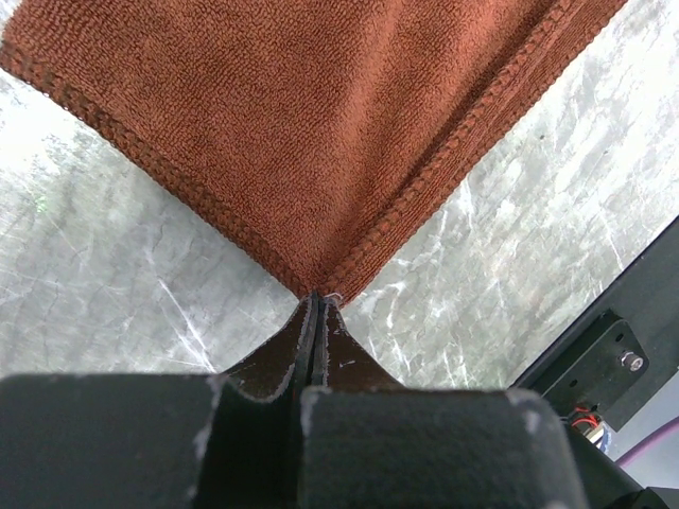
### Can you see whether the surface at (637, 340) or the surface at (498, 476) is farther from the camera?
the surface at (637, 340)

### Can you see whether the surface at (251, 195) or the surface at (399, 253) is farther from the camera?
the surface at (399, 253)

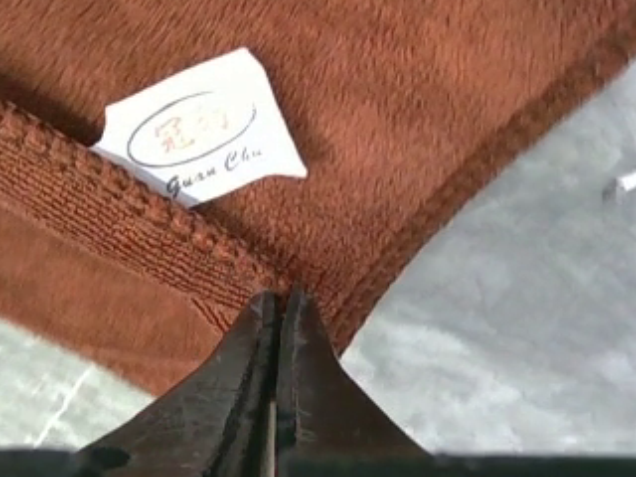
### Can you see whether the surface at (374, 418) or the surface at (255, 243) is farther from the camera?
the surface at (255, 243)

### Can you see whether the surface at (454, 350) or the surface at (537, 154) is farther from the camera?
the surface at (454, 350)

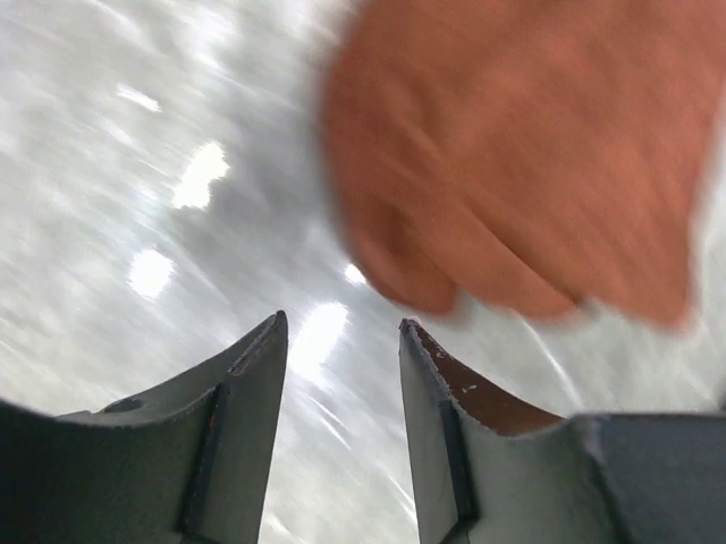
### Can you see whether the surface at (148, 228) or the surface at (416, 373) is farther from the camera?
the surface at (148, 228)

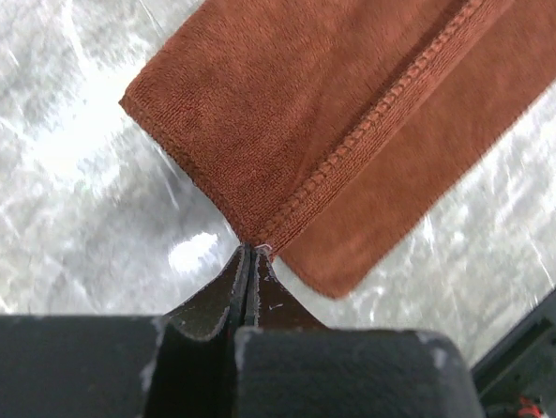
### Can you see whether the surface at (232, 301) or the surface at (157, 276) is farther from the camera?
the surface at (157, 276)

